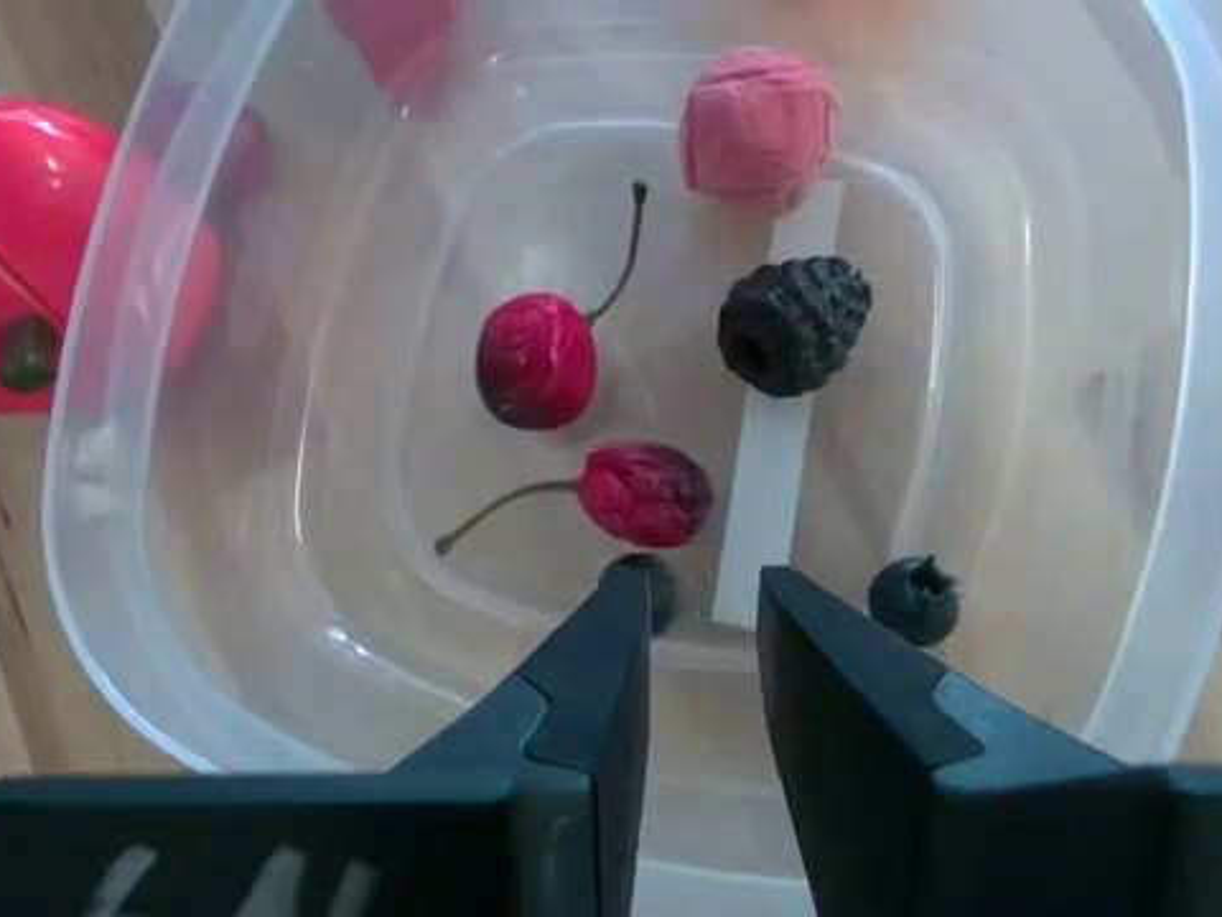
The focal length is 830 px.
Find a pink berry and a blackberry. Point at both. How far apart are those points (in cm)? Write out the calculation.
Pink berry: at (759, 128), depth ≈ 14.5 cm
Blackberry: at (793, 324), depth ≈ 13.8 cm
Gap across the image ≈ 3.6 cm
Depth gap = 14.5 - 13.8 = 0.7 cm
Total distance = √(gap across the image² + depth gap²) = √(3.6² + 0.7²) = 3.7 cm
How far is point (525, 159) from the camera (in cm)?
17.9
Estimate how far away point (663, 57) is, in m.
0.179
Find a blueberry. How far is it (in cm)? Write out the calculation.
Location: (915, 599)
Edges: (883, 568), (948, 632)
Size in the image = √((948 - 883)² + (632 - 568)²) = 91 px
True size ≈ 1.5 cm
Distance from the camera = focal length × true size / size in the image = 830 × 1.5 / 91 = 13.7 cm
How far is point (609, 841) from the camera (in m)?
0.065
